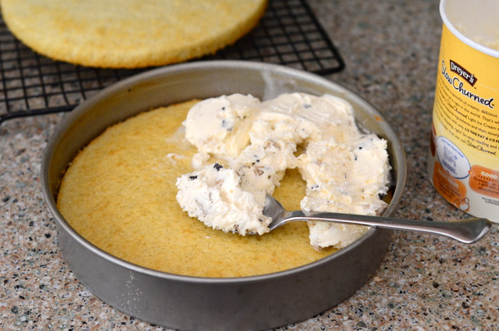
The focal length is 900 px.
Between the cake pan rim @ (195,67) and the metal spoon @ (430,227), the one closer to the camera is the metal spoon.
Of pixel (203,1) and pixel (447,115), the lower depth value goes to pixel (447,115).
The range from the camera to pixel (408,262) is 55 cm.
